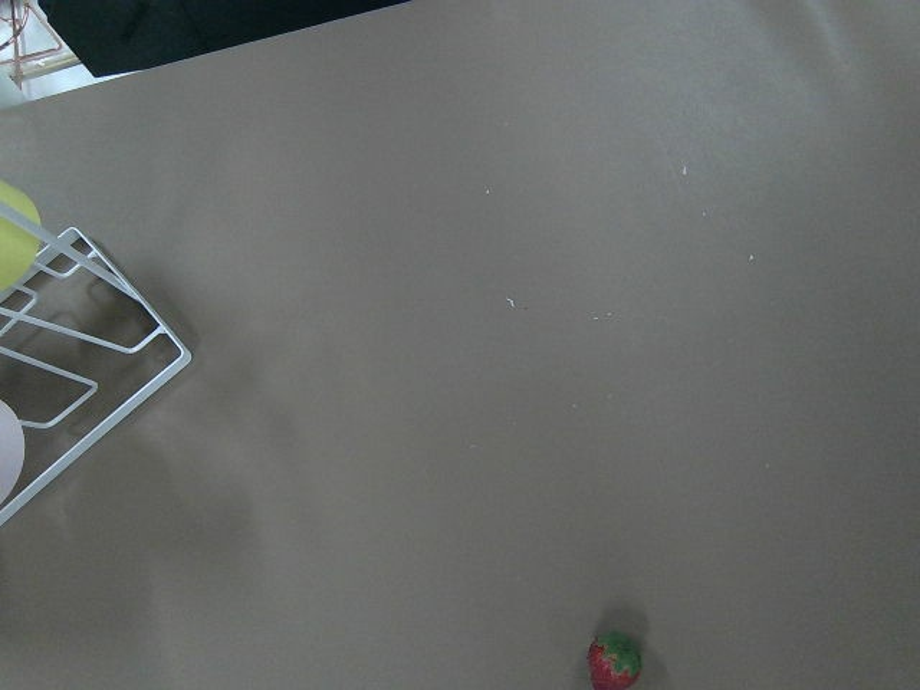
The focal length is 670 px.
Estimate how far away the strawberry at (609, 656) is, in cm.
39.5
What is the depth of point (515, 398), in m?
0.45
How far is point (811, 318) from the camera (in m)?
0.47
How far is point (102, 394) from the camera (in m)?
0.46
